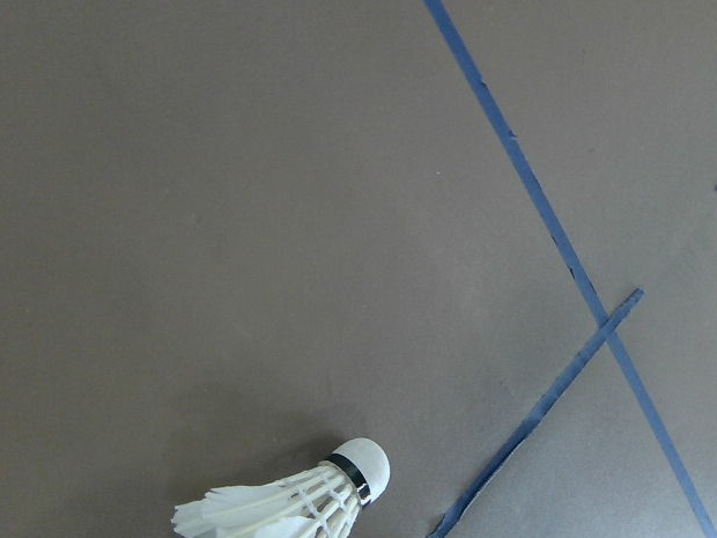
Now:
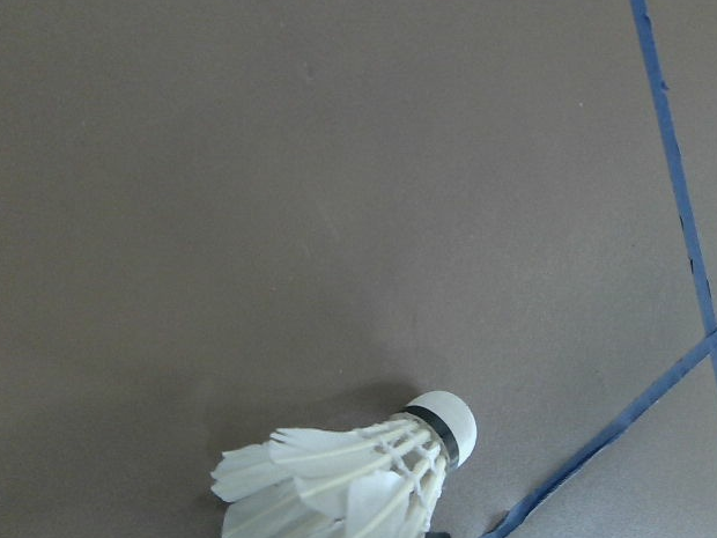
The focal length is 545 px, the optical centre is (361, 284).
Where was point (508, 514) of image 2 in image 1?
[444, 516]
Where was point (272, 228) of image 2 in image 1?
[193, 345]
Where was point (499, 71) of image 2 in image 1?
[358, 168]
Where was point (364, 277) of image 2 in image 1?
[278, 361]
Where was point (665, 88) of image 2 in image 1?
[513, 135]
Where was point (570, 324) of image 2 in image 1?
[468, 351]
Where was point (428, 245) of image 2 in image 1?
[327, 322]
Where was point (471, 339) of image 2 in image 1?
[381, 386]
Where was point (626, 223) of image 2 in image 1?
[501, 256]
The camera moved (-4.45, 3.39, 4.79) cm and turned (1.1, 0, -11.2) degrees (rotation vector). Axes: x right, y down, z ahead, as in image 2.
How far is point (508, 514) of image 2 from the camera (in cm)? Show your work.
Match in image 1: (444, 516)
Lens distortion: small
Without the rotation = (444, 516) rotated by (-1.1, 0, 11.2) degrees = (397, 540)
Parallax in x = 397 - 508 = -111 px
Pixels from centre = 397 - 361 = 36 px
Depth = (focal length * move right - pixels from centre * move ahead) / parallax = (545 * (-4.45) - 36 * 4.79) / (-111) = (-2425.25 - 172.44) / (-111) = -2597.69 / (-111) = 23.4 cm
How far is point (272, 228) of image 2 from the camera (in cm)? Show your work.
Match in image 1: (193, 345)
Lens distortion: small
Without the rotation = (193, 345) rotated by (-1.1, 0, 11.2) degrees = (183, 322)
Parallax in y = 322 - 228 = 94 px
Pixels from centre = 322 - 284 = 38 px
Depth = (focal length * move down - pixels from centre * move ahead) / parallax = (545 * 3.39 - 38 * 4.79) / 94 = (1847.55 - 182.02) / 94 = 1665.53 / 94 = 17.7 cm
